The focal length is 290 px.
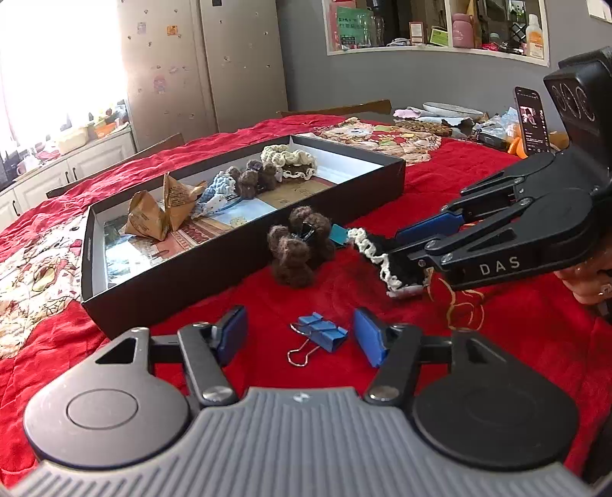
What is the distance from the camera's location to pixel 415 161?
15.57 inches

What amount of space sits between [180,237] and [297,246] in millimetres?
142

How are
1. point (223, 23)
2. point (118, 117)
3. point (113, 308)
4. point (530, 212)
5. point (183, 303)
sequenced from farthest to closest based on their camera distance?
point (118, 117) → point (223, 23) → point (183, 303) → point (113, 308) → point (530, 212)

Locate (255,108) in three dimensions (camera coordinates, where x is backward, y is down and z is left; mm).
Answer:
(-1491, -771, 268)

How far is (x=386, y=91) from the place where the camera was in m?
1.091

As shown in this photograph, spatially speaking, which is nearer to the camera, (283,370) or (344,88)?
(283,370)

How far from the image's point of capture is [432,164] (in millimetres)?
381

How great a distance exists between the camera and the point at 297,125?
2.233 feet

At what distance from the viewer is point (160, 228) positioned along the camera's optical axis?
0.260 m

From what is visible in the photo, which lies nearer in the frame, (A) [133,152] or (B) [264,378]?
(B) [264,378]

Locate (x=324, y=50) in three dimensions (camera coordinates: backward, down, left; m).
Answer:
(-1.257, -1.020, -0.117)

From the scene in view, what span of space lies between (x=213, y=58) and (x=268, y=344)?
155.2 cm

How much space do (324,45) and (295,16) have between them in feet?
1.045

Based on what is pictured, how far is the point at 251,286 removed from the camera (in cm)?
20.1

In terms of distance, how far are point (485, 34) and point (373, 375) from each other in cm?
120.5

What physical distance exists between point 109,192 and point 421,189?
51.9 centimetres

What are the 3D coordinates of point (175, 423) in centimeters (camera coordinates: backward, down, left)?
(-4.7, 3.8, 2.7)

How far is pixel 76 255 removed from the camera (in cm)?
26.6

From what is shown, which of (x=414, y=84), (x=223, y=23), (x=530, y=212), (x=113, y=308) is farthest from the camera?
(x=223, y=23)

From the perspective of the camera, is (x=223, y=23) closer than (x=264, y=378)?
No

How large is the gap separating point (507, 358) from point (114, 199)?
395mm

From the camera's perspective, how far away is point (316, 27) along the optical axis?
3.969ft

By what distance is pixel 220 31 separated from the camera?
1.165m
